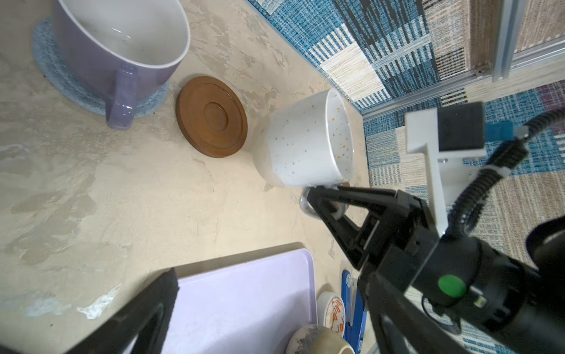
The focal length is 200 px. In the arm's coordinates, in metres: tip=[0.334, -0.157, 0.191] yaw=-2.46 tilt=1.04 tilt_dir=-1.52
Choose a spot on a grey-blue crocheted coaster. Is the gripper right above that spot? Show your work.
Grey-blue crocheted coaster: at (61, 82)
Going straight down, the gripper lands at: (152, 260)
Gap right in the picture ≈ -0.101 m
Gap up in the picture ≈ 0.146 m
Picture right, in the arm's axes = (cos(yaw), sin(yaw)) = (cos(-2.46), sin(-2.46)) = (-0.777, -0.630)
Picture up, in the arm's axes = (-sin(yaw), cos(yaw)) = (0.630, -0.777)
Move = gap right × picture right + gap up × picture up = -0.101 × (-0.777, -0.630) + 0.146 × (0.630, -0.777) = (0.170, -0.050) m
Target = tip + move = (0.334, -0.157) + (0.170, -0.050) = (0.504, -0.207) m
Distance to move = √(0.170² + (-0.050)²) = 0.177 m
Lined up (within 0.02 m)? 0.177 ≥ 0.02, so no
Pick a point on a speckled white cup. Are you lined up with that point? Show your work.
Speckled white cup: at (305, 143)
Going straight down, the gripper lands at: (152, 260)
Gap right in the picture ≈ 0.065 m
Gap up in the picture ≈ 0.096 m
Picture right, in the arm's axes = (cos(yaw), sin(yaw)) = (cos(-2.46), sin(-2.46)) = (-0.777, -0.630)
Picture up, in the arm's axes = (-sin(yaw), cos(yaw)) = (0.630, -0.777)
Move = gap right × picture right + gap up × picture up = 0.065 × (-0.777, -0.630) + 0.096 × (0.630, -0.777) = (0.010, -0.116) m
Target = tip + move = (0.334, -0.157) + (0.010, -0.116) = (0.344, -0.273) m
Distance to move = √(0.010² + (-0.116)²) = 0.116 m
Lined up (within 0.02 m)? 0.116 ≥ 0.02, so no
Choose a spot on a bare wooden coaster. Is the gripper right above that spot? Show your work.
Bare wooden coaster: at (212, 117)
Going straight down, the gripper lands at: (152, 260)
Gap right in the picture ≈ 0.045 m
Gap up in the picture ≈ 0.176 m
Picture right, in the arm's axes = (cos(yaw), sin(yaw)) = (cos(-2.46), sin(-2.46)) = (-0.777, -0.630)
Picture up, in the arm's axes = (-sin(yaw), cos(yaw)) = (0.630, -0.777)
Move = gap right × picture right + gap up × picture up = 0.045 × (-0.777, -0.630) + 0.176 × (0.630, -0.777) = (0.076, -0.165) m
Target = tip + move = (0.334, -0.157) + (0.076, -0.165) = (0.410, -0.322) m
Distance to move = √(0.076² + (-0.165)²) = 0.182 m
Lined up (within 0.02 m)? 0.182 ≥ 0.02, so no
